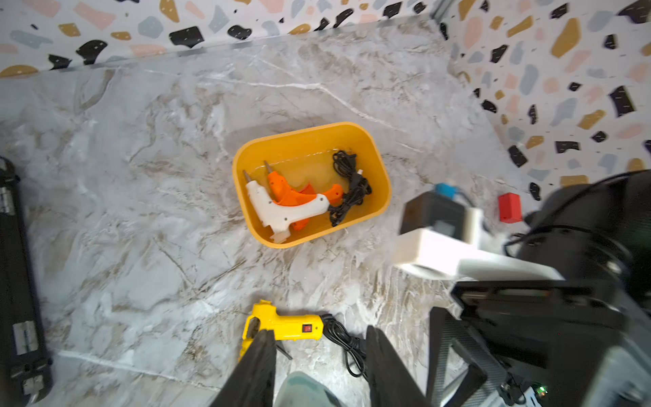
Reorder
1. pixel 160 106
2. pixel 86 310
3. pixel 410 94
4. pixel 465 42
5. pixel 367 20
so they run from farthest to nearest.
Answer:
pixel 465 42, pixel 367 20, pixel 410 94, pixel 160 106, pixel 86 310

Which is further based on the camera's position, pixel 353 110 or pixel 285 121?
pixel 353 110

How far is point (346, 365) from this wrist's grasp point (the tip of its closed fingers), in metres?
0.32

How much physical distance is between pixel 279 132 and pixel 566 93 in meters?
0.62

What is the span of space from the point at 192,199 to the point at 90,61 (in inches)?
11.13

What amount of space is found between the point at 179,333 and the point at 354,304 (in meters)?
0.27

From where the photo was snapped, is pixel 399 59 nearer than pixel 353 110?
No

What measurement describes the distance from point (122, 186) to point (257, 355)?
15.82 inches

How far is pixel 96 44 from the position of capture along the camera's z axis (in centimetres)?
36.6

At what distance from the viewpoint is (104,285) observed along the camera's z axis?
312 millimetres

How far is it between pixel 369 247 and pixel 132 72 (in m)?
0.50

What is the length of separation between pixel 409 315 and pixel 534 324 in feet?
1.02

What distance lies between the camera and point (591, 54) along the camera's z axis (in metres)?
0.45

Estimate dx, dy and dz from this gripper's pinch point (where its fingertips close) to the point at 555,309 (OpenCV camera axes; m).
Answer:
(0.126, -0.002, 0.027)

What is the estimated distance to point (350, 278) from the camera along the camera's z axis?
400 millimetres

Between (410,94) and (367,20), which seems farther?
(367,20)

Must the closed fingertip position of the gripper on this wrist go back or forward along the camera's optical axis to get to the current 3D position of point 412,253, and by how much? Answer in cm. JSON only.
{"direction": "forward", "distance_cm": 3.4}

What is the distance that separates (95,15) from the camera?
1.097 feet

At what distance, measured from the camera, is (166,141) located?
37.5cm

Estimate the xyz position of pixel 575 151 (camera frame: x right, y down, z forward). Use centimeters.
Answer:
(57.5, -13.0, 51.4)

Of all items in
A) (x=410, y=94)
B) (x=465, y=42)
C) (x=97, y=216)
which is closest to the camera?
(x=97, y=216)

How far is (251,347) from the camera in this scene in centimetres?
7.1

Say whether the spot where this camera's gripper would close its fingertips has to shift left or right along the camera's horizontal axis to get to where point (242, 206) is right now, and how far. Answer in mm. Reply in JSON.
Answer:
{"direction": "left", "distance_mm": 109}

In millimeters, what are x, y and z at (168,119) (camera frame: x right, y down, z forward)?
(-259, -146, 384)

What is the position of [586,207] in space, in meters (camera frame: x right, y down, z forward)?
(0.195, -0.004, 0.167)

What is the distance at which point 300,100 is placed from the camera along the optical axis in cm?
45.9

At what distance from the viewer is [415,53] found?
572mm
